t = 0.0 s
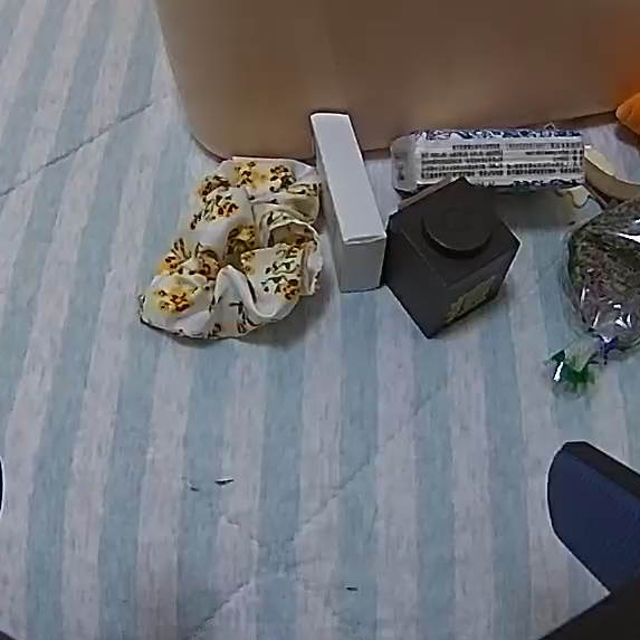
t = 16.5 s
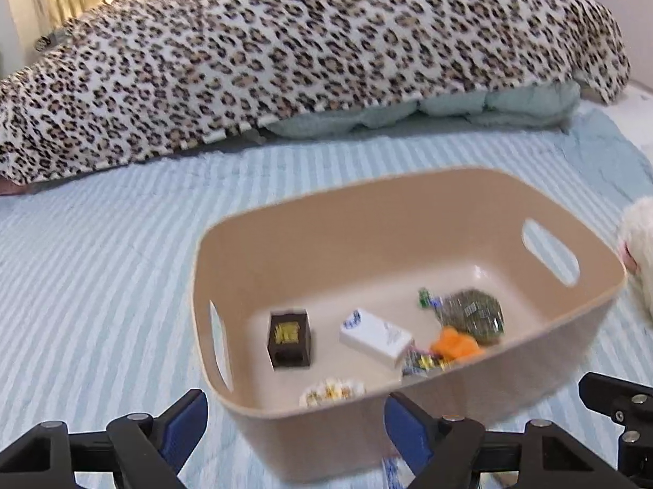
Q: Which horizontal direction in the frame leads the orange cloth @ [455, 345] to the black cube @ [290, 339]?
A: Left.
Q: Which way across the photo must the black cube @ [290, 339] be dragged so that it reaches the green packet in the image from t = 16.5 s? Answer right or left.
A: Right.
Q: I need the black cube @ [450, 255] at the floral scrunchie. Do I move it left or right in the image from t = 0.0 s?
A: Left.
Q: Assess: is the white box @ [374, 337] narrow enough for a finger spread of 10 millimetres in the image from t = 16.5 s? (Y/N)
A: N.
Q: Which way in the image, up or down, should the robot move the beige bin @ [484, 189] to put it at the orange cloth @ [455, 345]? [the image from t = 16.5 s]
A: Down.
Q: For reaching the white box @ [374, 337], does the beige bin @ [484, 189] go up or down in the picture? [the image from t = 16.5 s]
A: Down.
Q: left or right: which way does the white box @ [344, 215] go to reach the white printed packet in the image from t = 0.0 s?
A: Right.
